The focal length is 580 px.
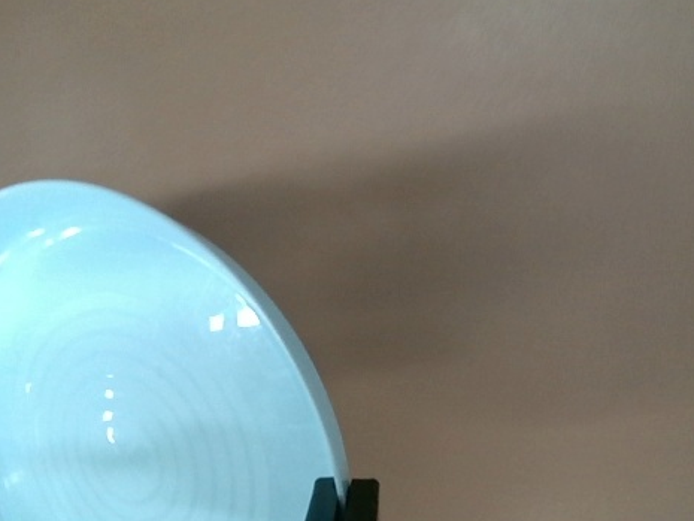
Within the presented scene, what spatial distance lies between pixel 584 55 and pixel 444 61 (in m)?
0.075

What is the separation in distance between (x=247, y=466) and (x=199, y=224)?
0.707ft

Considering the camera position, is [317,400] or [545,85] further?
[545,85]

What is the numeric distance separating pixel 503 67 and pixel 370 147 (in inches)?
3.34

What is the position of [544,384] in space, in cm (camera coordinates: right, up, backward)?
(12.7, -8.0, -36.0)

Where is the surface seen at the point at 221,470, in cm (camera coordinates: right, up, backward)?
(-4.0, -6.8, -18.4)

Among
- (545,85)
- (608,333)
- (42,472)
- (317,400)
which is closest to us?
(317,400)

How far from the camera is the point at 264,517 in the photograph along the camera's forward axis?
0.177 m

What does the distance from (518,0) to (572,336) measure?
0.641 feet

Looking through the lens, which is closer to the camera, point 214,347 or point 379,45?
point 214,347

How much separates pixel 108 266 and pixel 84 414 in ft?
0.187

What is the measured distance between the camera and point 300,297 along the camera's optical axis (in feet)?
1.213

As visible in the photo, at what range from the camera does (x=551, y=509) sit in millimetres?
382

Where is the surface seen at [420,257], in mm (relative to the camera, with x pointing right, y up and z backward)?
(45, 1, -351)

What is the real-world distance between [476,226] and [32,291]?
233mm

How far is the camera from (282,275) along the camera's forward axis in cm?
36.8

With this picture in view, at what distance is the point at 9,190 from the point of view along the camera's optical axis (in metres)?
0.171

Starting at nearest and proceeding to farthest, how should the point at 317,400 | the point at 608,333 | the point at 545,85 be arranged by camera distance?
the point at 317,400 < the point at 545,85 < the point at 608,333

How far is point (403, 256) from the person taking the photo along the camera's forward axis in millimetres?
352

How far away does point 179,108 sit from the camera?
350 mm

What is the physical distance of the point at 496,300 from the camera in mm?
351

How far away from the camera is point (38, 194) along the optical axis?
17.1cm

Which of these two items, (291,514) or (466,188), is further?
(466,188)
